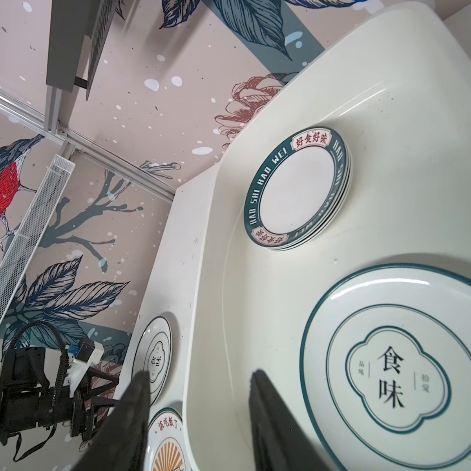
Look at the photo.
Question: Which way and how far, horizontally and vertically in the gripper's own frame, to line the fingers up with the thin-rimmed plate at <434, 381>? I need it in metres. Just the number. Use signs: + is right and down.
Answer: (0.186, 0.103)

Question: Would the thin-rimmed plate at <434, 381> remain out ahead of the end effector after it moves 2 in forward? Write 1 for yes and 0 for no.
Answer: 1

